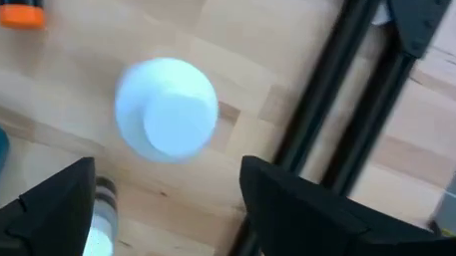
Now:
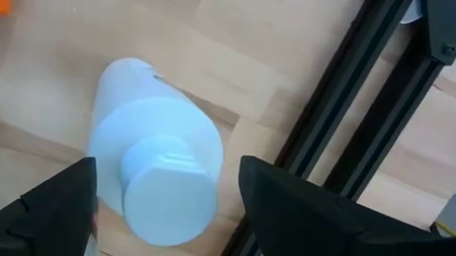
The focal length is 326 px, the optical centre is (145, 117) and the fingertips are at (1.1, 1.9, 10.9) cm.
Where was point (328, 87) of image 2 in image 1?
[317, 83]
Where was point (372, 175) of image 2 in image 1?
[364, 163]
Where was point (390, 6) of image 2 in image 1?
[361, 10]
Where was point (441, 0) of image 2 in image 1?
[405, 4]
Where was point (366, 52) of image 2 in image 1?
[346, 50]
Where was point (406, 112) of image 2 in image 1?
[388, 103]
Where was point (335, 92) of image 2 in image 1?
[322, 85]
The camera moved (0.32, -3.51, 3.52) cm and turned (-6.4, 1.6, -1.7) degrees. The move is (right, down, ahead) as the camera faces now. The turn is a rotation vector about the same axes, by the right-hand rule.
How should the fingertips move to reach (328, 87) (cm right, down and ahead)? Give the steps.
In image 1: (317, 83)
Lens distortion: small
Corrected for the turn = (317, 83) rotated by (6.4, -1.6, 1.7) degrees = (310, 51)
Shift in y = 51 - 87 = -36 px
Pixels from centre = 51 - 117 = -66 px
Depth = (focal length · move down - pixels from centre · move ahead) / shift = (326 · (-3.51) - (-66) · 3.52) / (-36) = (-1144.26 - (-232.32)) / (-36) = -911.94 / (-36) = 25.3 cm
Right of the camera ≈ 14.4 cm
Down from the camera ≈ -2.3 cm
From the fingertips = (right, down, depth) - fingertips = (14.4, -2.3, 25.3) - (1.1, 1.9, 10.9) = (13.3, -4.2, 14.4) cm
Would closing now pinch that exact spot? no
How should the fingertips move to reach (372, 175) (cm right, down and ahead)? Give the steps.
In image 1: (364, 163)
Lens distortion: small
Corrected for the turn = (364, 163) rotated by (6.4, -1.6, 1.7) degrees = (348, 132)
Shift in y = 132 - 175 = -43 px
Pixels from centre = 132 - 117 = 15 px
Depth = (focal length · move down - pixels from centre · move ahead) / shift = (326 · (-3.51) - 15 · 3.52) / (-43) = (-1144.26 - 52.8) / (-43) = -1197.06 / (-43) = 27.8 cm
Right of the camera ≈ 19.7 cm
Down from the camera ≈ 5.1 cm
From the fingertips = (right, down, depth) - fingertips = (19.7, 5.1, 27.8) - (1.1, 1.9, 10.9) = (18.6, 3.2, 16.9) cm
Would closing now pinch that exact spot? no
